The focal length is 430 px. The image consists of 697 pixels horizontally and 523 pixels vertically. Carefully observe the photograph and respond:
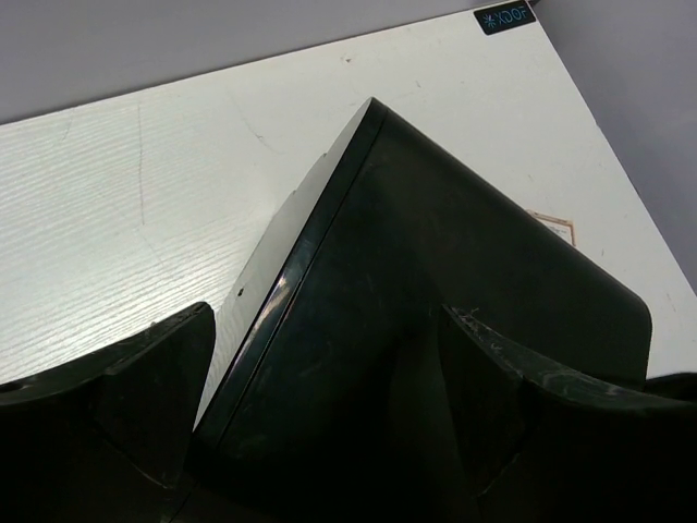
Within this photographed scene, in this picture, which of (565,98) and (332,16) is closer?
(332,16)

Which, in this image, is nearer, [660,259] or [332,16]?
[332,16]

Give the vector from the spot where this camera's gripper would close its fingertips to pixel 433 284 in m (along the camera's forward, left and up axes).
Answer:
(0.018, -0.042, 0.009)

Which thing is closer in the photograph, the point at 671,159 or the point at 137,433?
the point at 137,433

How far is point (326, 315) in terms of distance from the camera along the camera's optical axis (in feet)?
0.48

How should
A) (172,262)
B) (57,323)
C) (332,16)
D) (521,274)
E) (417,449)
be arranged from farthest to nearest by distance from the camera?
(332,16), (172,262), (57,323), (521,274), (417,449)

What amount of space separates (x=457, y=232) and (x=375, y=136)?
0.05m

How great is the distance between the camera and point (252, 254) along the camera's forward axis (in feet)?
1.09

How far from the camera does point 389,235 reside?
0.17 m

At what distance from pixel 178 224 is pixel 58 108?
118 mm

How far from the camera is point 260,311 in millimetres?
140

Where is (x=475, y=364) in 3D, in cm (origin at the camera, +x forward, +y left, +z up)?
(10.6, -3.4, -2.5)

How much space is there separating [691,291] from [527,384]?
2.123ft

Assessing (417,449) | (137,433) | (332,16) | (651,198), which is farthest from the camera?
(651,198)

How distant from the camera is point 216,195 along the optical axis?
0.33m

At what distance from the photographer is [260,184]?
1.149 ft

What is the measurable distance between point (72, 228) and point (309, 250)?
8.68 inches

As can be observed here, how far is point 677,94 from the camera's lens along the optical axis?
0.53m

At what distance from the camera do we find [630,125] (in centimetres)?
58.6

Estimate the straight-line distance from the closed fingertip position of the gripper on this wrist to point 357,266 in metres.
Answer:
0.02

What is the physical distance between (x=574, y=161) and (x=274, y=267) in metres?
0.50

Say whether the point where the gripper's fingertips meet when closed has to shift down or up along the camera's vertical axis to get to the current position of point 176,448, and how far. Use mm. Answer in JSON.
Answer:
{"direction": "down", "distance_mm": 33}

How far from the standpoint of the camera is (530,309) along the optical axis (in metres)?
0.19

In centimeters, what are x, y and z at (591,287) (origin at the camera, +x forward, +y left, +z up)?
(20.9, -12.4, -1.1)

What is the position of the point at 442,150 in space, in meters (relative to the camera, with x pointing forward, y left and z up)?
(0.194, -0.047, 0.052)

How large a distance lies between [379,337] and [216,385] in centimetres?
5.7

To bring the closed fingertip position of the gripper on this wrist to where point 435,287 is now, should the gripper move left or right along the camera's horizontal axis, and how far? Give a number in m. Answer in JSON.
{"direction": "right", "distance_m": 0.042}
